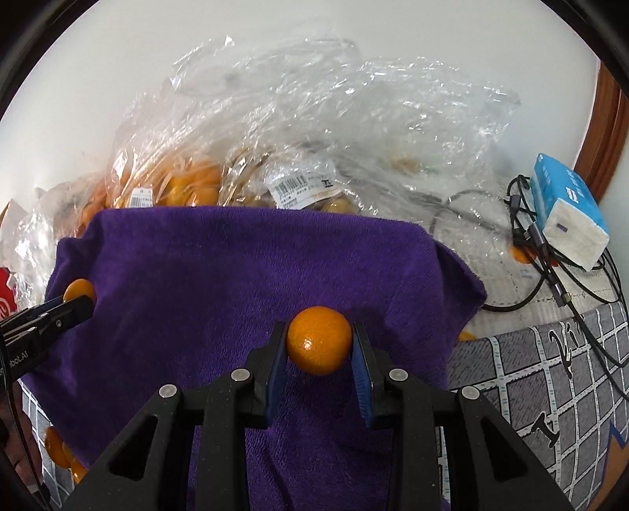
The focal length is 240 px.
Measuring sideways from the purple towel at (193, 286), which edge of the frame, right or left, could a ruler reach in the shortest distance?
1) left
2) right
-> 1
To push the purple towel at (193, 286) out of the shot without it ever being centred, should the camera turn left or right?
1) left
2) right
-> 2
